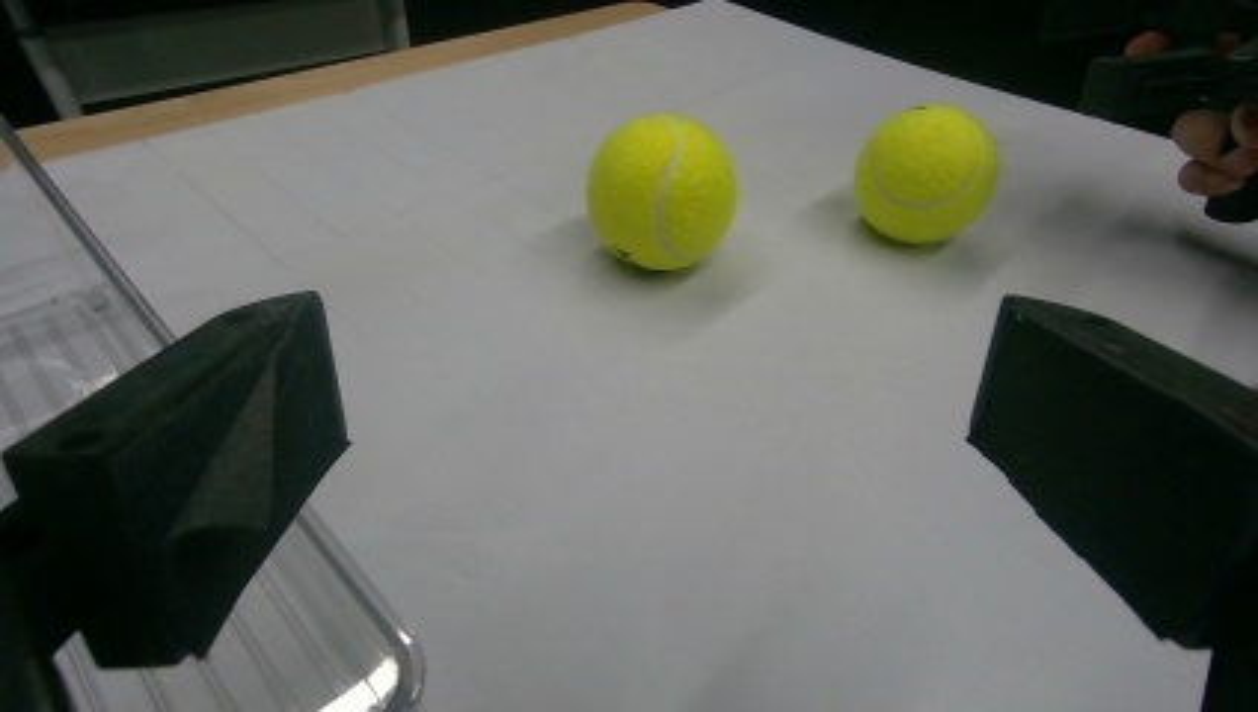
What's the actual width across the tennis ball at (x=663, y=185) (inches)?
The tennis ball at (x=663, y=185) has a width of 2.4 inches.
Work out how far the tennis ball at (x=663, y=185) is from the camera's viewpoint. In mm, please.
From the viewpoint of this photo, the tennis ball at (x=663, y=185) is 257 millimeters away.
